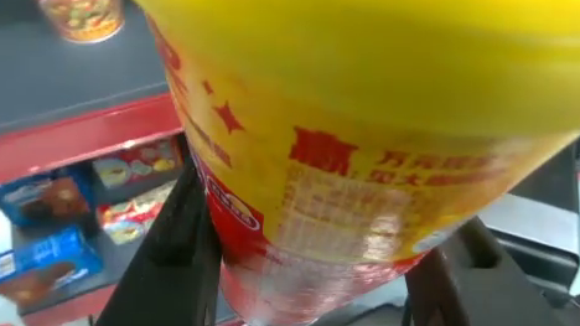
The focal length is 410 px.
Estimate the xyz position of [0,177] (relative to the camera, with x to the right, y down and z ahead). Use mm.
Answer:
(-242, 12, 326)

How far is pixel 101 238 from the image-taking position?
0.659 meters

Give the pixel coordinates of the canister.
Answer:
(348, 185)

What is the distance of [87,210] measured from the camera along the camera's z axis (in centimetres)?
64.9

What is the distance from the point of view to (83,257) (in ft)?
1.924

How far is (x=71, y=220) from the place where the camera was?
0.646m

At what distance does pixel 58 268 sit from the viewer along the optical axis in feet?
1.880

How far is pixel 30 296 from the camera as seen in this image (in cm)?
58.5

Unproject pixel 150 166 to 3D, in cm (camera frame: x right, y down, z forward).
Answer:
(-24.9, 0.7, 71.3)

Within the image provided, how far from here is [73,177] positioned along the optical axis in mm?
620

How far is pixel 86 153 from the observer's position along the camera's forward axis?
0.347 metres
